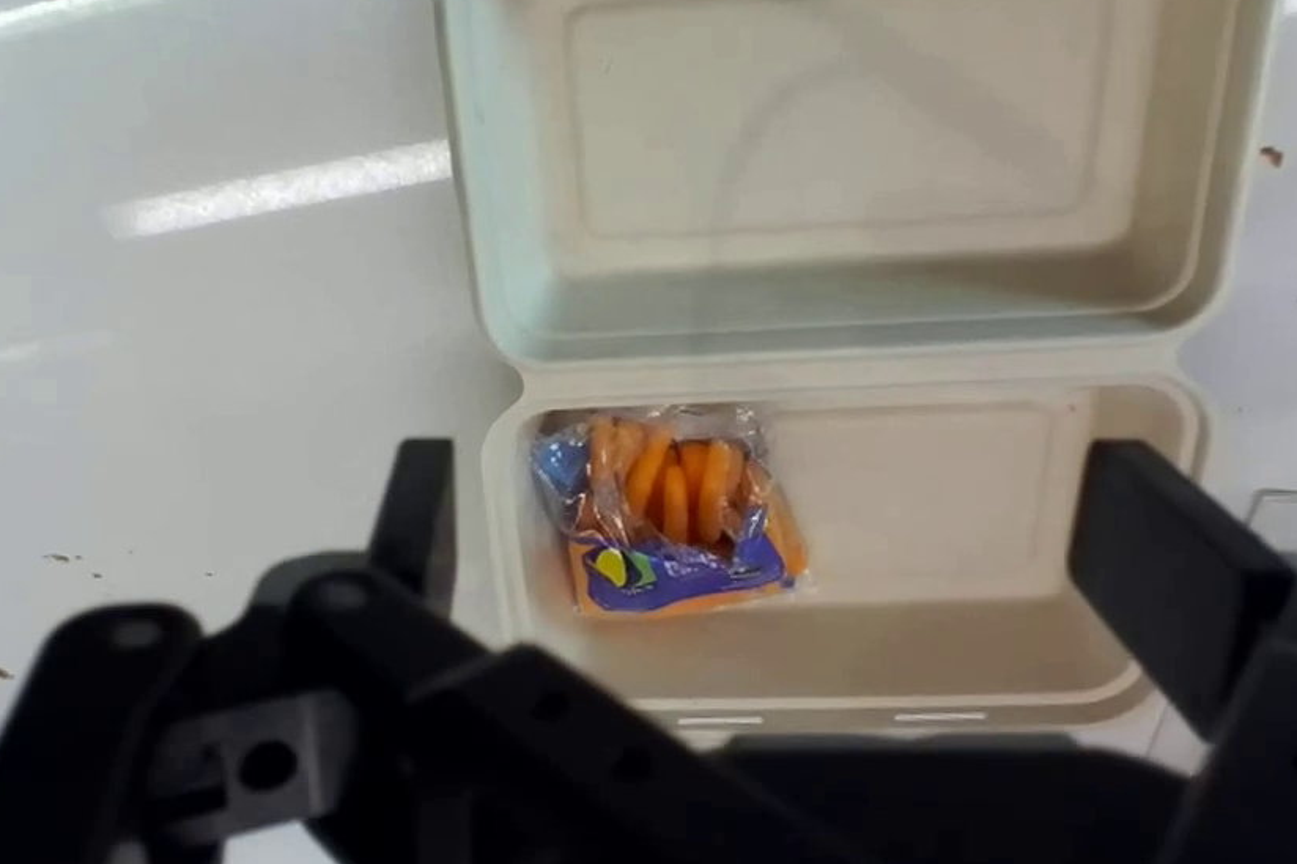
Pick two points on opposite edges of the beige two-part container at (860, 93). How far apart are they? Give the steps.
Actual size ≈ 22.3 cm
Edge pixels: (475, 280), (1226, 270)
Size in pixels = √((1226 − 475)² + (280 − 270)²) = 751 px
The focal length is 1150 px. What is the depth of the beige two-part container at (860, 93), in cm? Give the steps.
Depth = focal length × actual size ÷ size in pixels = 1150 × 22.3 ÷ 751 = 34.1 cm
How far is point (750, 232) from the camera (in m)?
0.38
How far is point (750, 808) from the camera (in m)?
0.08
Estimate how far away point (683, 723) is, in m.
0.46
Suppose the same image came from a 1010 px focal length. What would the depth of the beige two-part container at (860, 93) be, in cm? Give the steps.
Depth = focal length × actual size ÷ size in pixels = 1010 × 22.3 ÷ 751 = 30.0 cm
